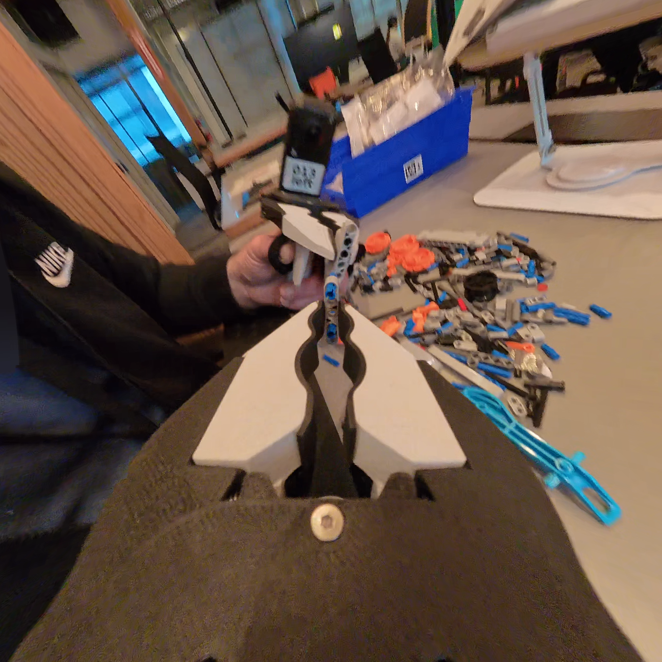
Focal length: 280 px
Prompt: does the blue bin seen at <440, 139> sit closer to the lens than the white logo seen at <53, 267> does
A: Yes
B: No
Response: B: No

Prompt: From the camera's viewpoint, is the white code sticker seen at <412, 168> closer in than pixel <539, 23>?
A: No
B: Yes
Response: A: No

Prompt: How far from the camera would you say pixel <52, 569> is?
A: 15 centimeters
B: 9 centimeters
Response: A: 15 centimeters

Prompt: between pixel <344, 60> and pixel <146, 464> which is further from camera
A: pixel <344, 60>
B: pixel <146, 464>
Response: A: pixel <344, 60>

